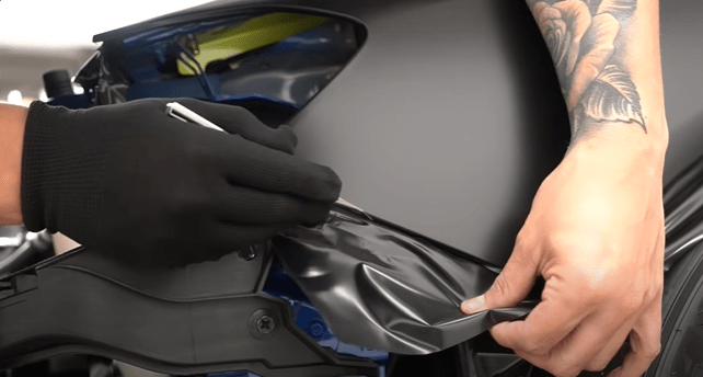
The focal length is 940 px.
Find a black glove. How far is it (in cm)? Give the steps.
Location: (166, 180)
Edges: (22, 169), (337, 191)
Span in pixels = √((337 − 22)² + (191 − 169)²) = 316 px
Actual span ≈ 18.0 cm
Depth = focal length × actual span / span in pixels = 940 × 18.0 / 316 = 53.5 cm
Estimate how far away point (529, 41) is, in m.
0.609
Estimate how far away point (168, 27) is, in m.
0.602
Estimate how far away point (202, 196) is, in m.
0.516
